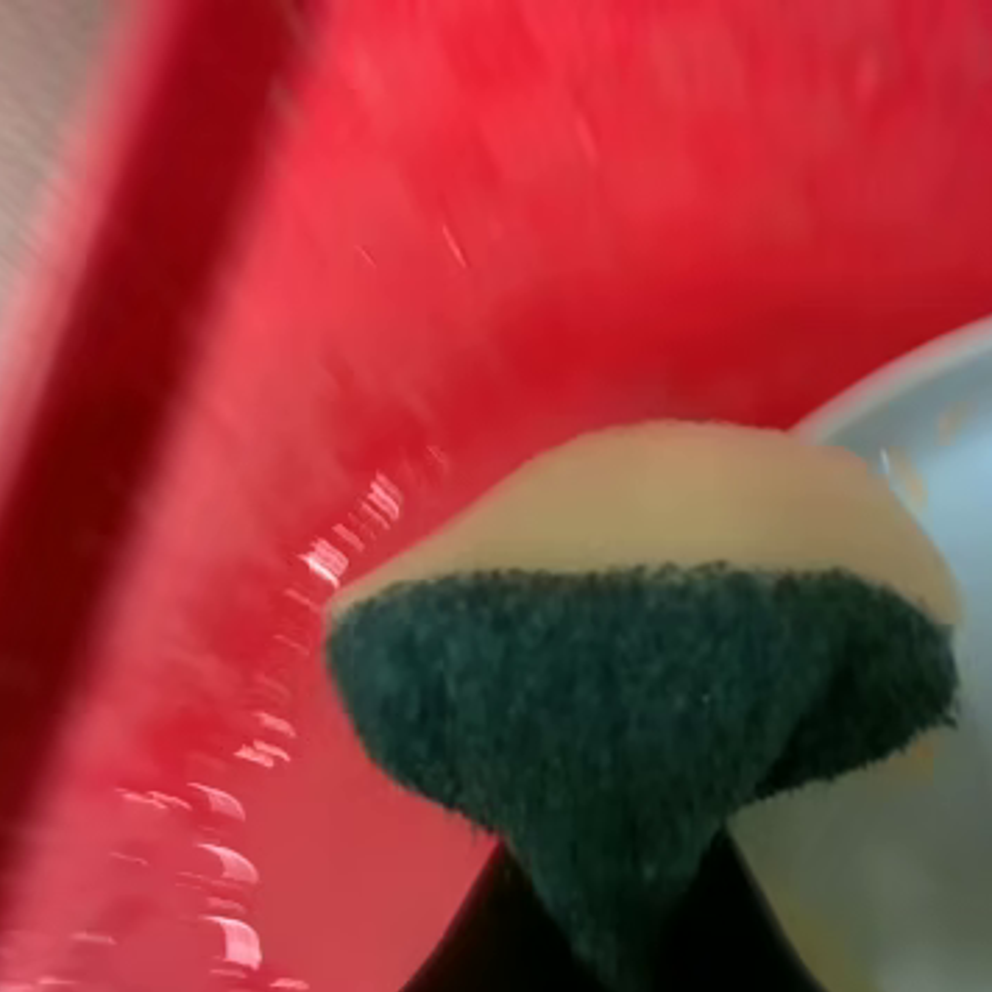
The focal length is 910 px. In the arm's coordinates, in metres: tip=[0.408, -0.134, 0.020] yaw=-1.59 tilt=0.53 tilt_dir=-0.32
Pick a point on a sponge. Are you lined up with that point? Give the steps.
Sponge: pixel (650, 650)
Spot straight below the gripper: (614, 824)
Gap right in the picture ≈ -0.002 m
Gap up in the picture ≈ 0.022 m
Picture right, in the arm's axes = (cos(yaw), sin(yaw)) = (cos(-1.59), sin(-1.59)) = (-0.019, -1.000)
Picture up, in the arm's axes = (-sin(yaw), cos(yaw)) = (1.000, -0.019)
Move = gap right × picture right + gap up × picture up = -0.002 × (-0.019, -1.000) + 0.022 × (1.000, -0.019) = (0.022, 0.002) m
New position = tip + move = (0.408, -0.134) + (0.022, 0.002) = (0.430, -0.132) m
Distance to move = √(0.022² + 0.002²) = 0.022 m
Lined up (within 0.02 m)? 0.022 ≥ 0.02, so no
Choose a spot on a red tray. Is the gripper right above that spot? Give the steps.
Red tray: pixel (463, 227)
Spot straight below the gripper: (614, 824)
Gap right in the picture ≈ -0.016 m
Gap up in the picture ≈ 0.071 m
Picture right, in the arm's axes = (cos(yaw), sin(yaw)) = (cos(-1.59), sin(-1.59)) = (-0.019, -1.000)
Picture up, in the arm's axes = (-sin(yaw), cos(yaw)) = (1.000, -0.019)
Move = gap right × picture right + gap up × picture up = -0.016 × (-0.019, -1.000) + 0.071 × (1.000, -0.019) = (0.071, 0.015) m
New position = tip + move = (0.408, -0.134) + (0.071, 0.015) = (0.479, -0.119) m
Distance to move = √(0.071² + 0.015²) = 0.073 m
Lined up (within 0.02 m)? 0.073 ≥ 0.02, so no
